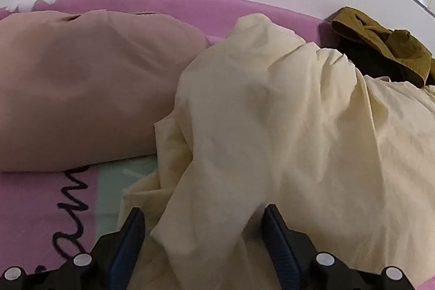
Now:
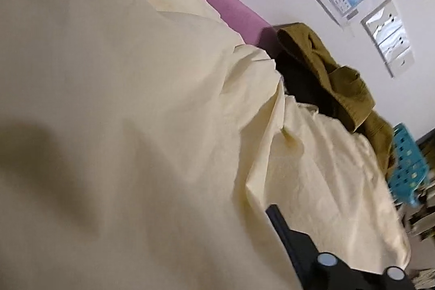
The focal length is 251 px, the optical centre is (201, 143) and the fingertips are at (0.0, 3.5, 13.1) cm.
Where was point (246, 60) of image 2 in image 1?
[327, 65]
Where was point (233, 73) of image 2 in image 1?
[323, 80]
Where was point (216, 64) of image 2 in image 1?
[311, 82]
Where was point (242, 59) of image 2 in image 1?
[324, 66]
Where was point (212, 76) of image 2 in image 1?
[312, 94]
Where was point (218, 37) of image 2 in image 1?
[305, 59]
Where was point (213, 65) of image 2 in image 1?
[309, 85]
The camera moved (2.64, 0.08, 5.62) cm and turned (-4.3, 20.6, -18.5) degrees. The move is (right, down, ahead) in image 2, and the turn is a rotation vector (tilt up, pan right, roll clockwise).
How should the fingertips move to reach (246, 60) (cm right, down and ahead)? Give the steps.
Same point in image 1: (327, 65)
Lens distortion: large, but it mostly cancels out here
Corrected for the turn = (327, 65) rotated by (4.3, -20.6, 18.5) degrees = (249, 81)
Shift in y = 81 - 60 = 21 px
Pixels from centre = 81 - 143 = -62 px
Depth = (focal length * move down - pixels from centre * move ahead) / shift = (251 * 0.08 - (-62) * 5.62) / 21 = (20.08 - (-348.44)) / 21 = 368.52 / 21 = 17.5 cm
Right of the camera: about 3.3 cm
Down from the camera: about -6.1 cm
Offset = (right, down, depth) - fingertips = (3.3, -6.1, 17.5) - (0.0, 3.5, 13.1) = (3.3, -9.6, 4.4) cm
Between the fingers? no
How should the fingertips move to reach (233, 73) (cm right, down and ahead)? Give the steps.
Same point in image 1: (323, 80)
Lens distortion: large, but it mostly cancels out here
Corrected for the turn = (323, 80) rotated by (4.3, -20.6, 18.5) degrees = (242, 92)
Shift in y = 92 - 73 = 19 px
Pixels from centre = 92 - 143 = -51 px
Depth = (focal length * move down - pixels from centre * move ahead) / shift = (251 * 0.08 - (-51) * 5.62) / 19 = (20.08 - (-286.62)) / 19 = 306.7 / 19 = 16.1 cm
Right of the camera: about 2.1 cm
Down from the camera: about -4.7 cm
Offset = (right, down, depth) - fingertips = (2.1, -4.7, 16.1) - (0.0, 3.5, 13.1) = (2.1, -8.2, 3.0) cm
Between the fingers? no
